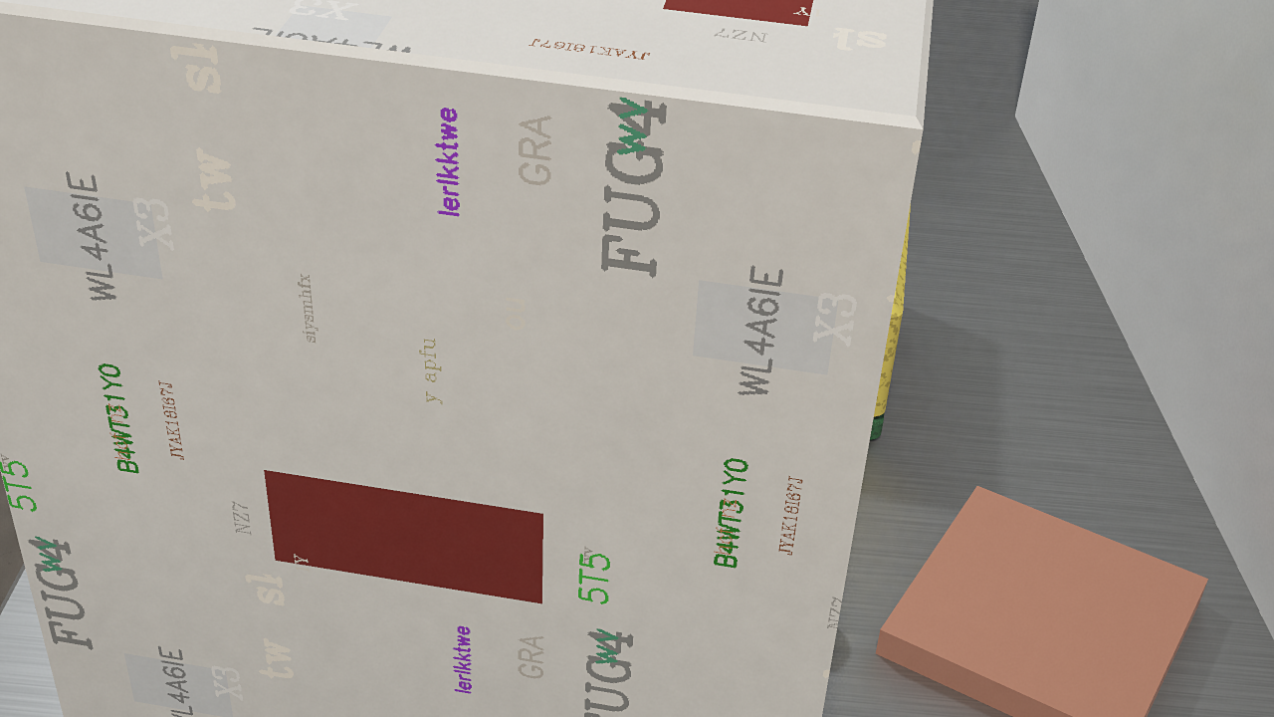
Query: Depth of the tile near (1041, 615) from the viewer (inches)?
Result: 12.9 inches
Query: How long would a straight line from the spot at pixel (234, 392) to the tile near (1041, 615) be (inches)?
Result: 7.8 inches
Query: farther from camera: the spot at pixel (586, 537) or the spot at pixel (448, 10)?
Result: the spot at pixel (586, 537)
Query: Depth reading at the spot at pixel (169, 411) (inches)?
Result: 7.3 inches
Query: Please report the distance between the lens and the spot at pixel (1199, 357). Report lengths in inches.
Result: 14.6 inches
Query: Determine whether the spot at pixel (404, 678) is located at a distance greater than 10 inches from the camera.
Result: no
Query: Which is at a greater distance from the camera, the spot at pixel (234, 392) or the spot at pixel (1192, 165)?
Result: the spot at pixel (1192, 165)
